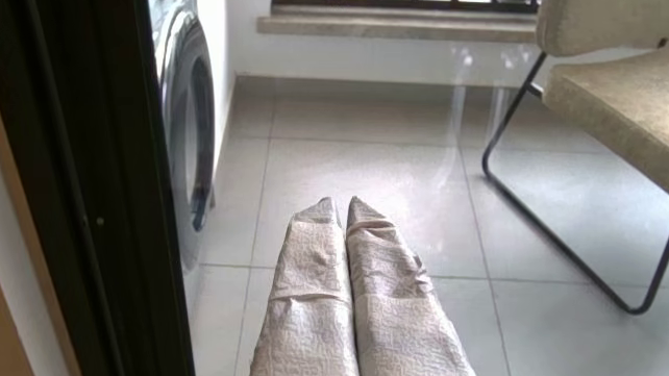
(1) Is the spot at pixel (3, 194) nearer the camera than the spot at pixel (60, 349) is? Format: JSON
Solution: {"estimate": true}
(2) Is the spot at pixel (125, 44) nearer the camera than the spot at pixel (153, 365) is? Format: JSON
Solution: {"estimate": true}
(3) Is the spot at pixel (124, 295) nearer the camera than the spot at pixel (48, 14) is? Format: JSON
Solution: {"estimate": false}
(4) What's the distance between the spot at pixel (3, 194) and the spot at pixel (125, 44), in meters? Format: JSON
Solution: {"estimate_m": 0.166}
